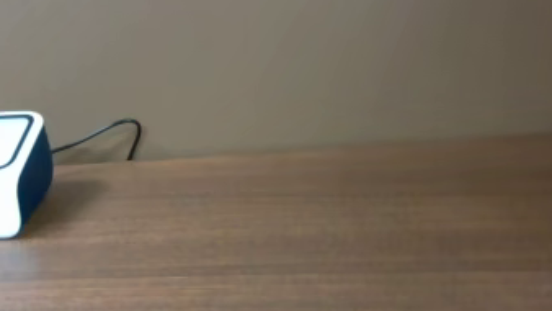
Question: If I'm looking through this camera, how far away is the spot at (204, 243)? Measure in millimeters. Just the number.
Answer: 466

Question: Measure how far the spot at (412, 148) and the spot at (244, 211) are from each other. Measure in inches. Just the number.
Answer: 9.2

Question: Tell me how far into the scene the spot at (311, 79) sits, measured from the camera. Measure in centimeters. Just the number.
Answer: 61.6

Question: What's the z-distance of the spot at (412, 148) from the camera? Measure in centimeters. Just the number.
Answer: 63.9

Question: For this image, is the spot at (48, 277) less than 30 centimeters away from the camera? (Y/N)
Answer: N

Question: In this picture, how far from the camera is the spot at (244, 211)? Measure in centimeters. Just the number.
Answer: 51.6

